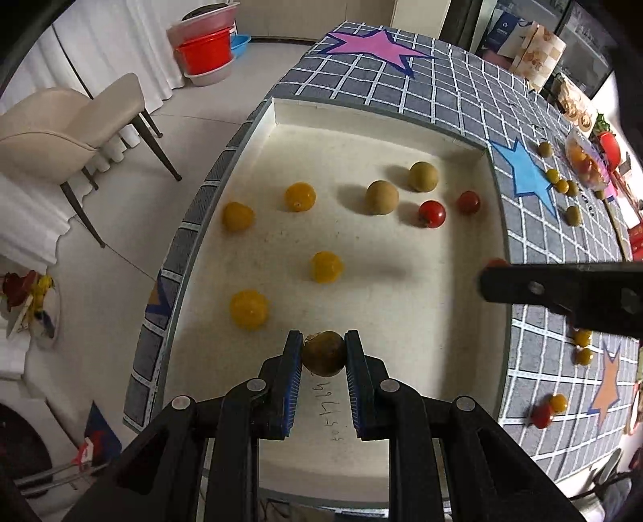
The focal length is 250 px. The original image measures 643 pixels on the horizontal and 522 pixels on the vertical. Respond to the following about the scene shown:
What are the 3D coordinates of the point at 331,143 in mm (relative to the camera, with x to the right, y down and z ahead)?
(7, -119, 203)

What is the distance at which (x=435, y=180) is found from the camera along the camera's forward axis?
17.5 centimetres

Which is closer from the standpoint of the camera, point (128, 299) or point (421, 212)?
point (421, 212)

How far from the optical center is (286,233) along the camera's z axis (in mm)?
174

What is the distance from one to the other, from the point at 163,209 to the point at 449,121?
0.960m

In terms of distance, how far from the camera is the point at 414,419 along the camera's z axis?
2.37 inches

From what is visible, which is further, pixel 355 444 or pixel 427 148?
pixel 427 148

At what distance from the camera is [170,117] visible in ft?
3.146

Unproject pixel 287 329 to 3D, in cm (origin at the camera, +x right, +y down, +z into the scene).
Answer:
(-2.3, 3.5, 15.4)

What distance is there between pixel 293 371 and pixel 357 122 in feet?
0.691

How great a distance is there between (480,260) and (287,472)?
21.6 centimetres

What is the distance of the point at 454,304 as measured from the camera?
165mm

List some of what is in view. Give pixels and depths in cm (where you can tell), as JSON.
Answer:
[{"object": "orange star", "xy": [607, 387]}, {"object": "cream tray", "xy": [422, 361], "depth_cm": 15.2}, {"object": "beige chair", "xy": [68, 129]}, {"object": "brown-green round fruit", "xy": [324, 352], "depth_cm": 11.0}]

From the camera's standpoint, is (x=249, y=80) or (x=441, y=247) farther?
(x=249, y=80)

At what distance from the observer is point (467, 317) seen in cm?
16.2

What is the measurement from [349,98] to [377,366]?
0.277 metres

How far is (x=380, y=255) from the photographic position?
0.172 metres

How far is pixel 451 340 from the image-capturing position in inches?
6.19
